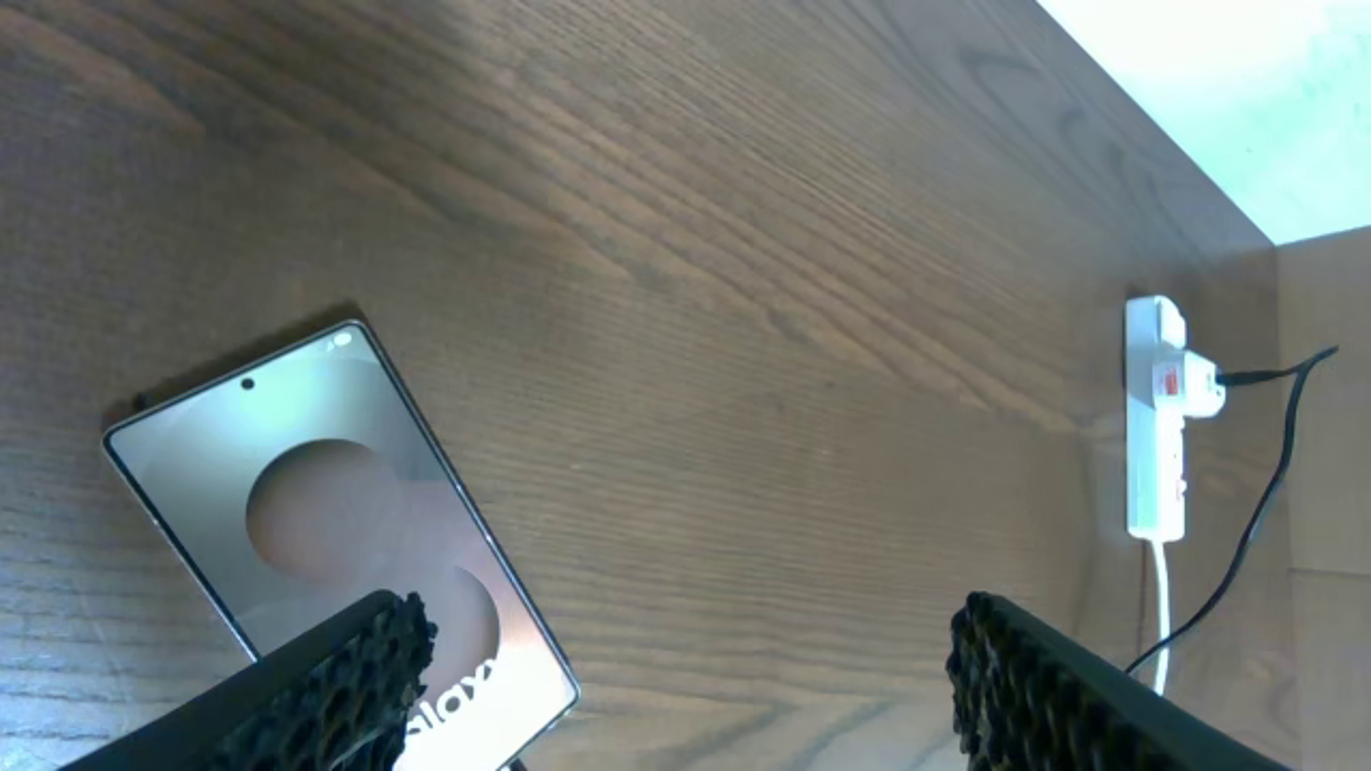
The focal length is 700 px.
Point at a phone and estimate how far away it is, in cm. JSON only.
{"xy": [288, 472], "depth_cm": 21.8}
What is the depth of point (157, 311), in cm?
20.5
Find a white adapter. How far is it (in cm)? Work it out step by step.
Pixel: (1168, 373)
Endpoints: (1173, 302), (1177, 538)
Apparent span = √((1177 - 1173)² + (538 - 302)²) = 236 px
Real span ≈ 19.9 cm
Depth = focal length × real span / apparent span = 700 × 19.9 / 236 = 59.0 cm
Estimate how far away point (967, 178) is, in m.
0.474
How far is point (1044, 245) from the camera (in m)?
0.530
